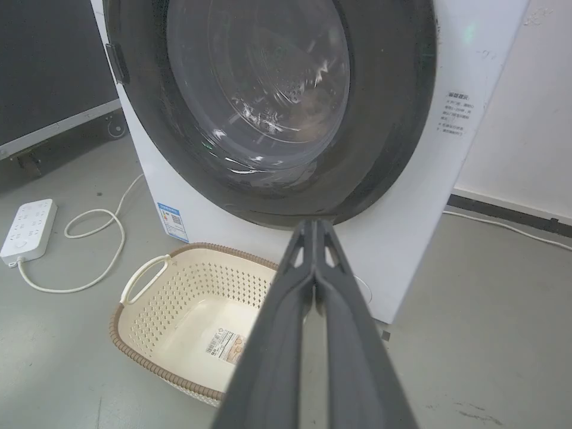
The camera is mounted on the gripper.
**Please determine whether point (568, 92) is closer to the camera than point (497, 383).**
no

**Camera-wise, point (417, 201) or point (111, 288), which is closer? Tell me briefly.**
Comparing point (417, 201) with point (111, 288), the nearer to the camera is point (417, 201).

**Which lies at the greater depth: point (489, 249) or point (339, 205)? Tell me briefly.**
From the camera's viewpoint, the farther of point (489, 249) and point (339, 205) is point (489, 249).

